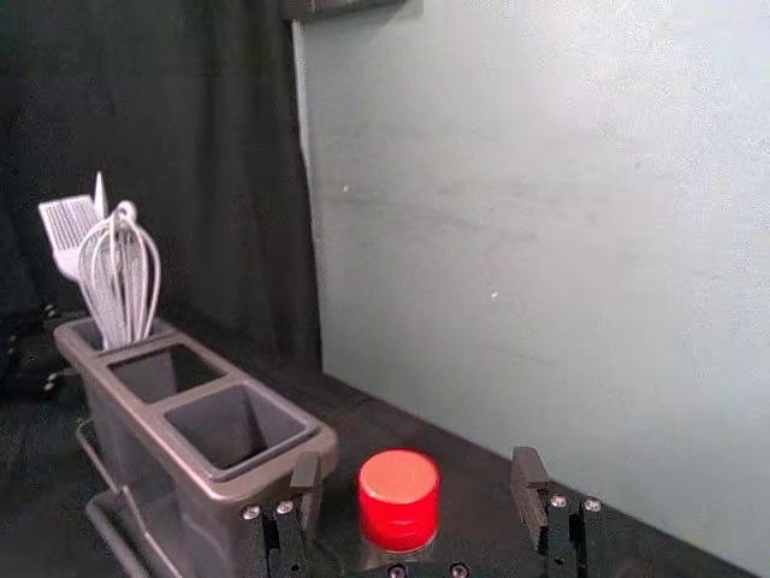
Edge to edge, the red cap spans 3 centimetres.
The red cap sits 16 centimetres from the camera.
